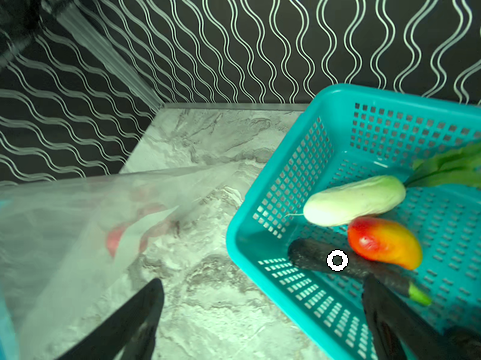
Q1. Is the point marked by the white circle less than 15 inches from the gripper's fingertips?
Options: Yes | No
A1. Yes

